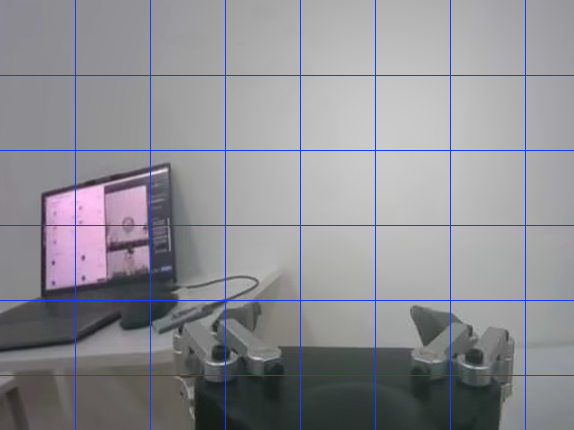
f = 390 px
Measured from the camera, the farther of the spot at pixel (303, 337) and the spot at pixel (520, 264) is the spot at pixel (303, 337).
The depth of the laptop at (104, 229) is 938 mm.
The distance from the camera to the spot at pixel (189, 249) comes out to 901 mm.
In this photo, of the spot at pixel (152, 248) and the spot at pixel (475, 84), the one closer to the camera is the spot at pixel (475, 84).
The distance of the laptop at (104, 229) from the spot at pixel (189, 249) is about 213 mm.
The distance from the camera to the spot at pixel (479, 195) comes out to 658 mm.
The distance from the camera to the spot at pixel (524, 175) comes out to 628 mm.
